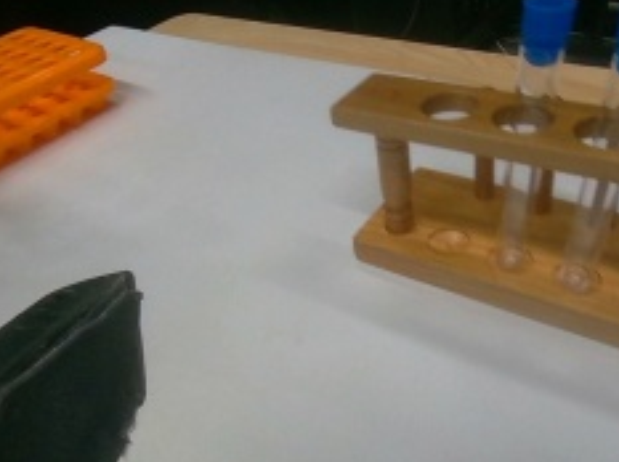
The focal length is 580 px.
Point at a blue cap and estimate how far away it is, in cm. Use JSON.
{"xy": [545, 6], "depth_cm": 18.2}
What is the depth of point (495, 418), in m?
0.22
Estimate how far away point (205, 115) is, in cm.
43.6
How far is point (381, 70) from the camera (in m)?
0.50
